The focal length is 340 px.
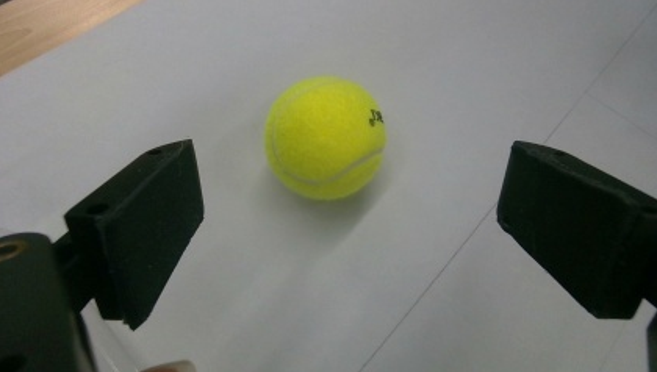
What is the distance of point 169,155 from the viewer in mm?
83

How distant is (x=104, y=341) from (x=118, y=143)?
0.385ft

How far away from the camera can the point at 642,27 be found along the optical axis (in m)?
0.293

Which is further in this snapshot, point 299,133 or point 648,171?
point 648,171

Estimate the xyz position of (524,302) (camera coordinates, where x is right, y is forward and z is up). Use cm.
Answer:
(11.1, 19.1, -6.6)

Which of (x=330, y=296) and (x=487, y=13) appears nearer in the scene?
(x=330, y=296)

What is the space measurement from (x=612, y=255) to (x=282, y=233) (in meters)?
0.157

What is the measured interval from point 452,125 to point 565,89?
0.102 m

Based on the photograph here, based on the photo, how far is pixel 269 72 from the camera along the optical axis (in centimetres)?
24.5

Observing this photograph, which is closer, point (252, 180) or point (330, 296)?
point (330, 296)

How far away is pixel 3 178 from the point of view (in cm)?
20.1

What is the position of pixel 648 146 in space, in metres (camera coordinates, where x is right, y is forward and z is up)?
(0.229, 0.242, 0.029)

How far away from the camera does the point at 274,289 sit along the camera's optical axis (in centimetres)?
18.4

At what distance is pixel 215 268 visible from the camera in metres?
0.187

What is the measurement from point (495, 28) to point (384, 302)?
0.793ft

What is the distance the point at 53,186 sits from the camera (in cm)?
20.0

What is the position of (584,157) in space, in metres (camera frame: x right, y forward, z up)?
(0.178, 0.234, 0.020)

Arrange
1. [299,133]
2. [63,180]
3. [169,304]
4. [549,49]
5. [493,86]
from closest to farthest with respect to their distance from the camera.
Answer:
[299,133]
[169,304]
[63,180]
[493,86]
[549,49]

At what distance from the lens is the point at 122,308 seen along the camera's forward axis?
6.7cm

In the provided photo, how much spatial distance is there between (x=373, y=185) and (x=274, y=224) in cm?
6.6

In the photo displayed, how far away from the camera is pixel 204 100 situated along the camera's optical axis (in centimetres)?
23.2

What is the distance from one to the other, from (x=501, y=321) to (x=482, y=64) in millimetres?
187

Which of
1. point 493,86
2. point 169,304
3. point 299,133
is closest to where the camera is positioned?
point 299,133
